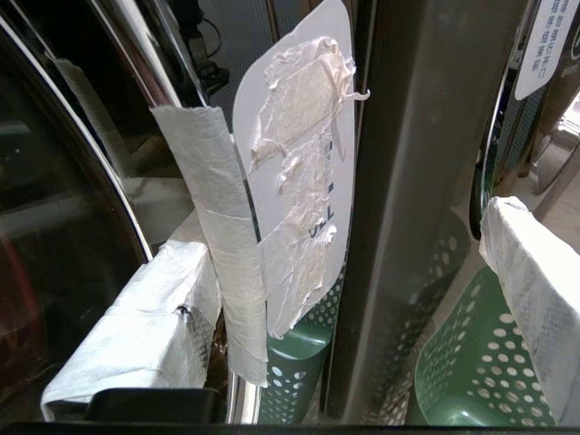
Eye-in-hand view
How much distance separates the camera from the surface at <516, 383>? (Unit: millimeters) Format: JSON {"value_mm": 451}
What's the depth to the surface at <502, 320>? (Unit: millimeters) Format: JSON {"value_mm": 437}
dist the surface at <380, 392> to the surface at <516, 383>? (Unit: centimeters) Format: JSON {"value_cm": 20.5}
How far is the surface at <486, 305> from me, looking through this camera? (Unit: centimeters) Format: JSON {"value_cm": 44.8}
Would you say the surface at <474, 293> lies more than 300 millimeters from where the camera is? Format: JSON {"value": true}
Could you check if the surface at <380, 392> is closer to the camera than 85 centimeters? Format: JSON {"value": true}
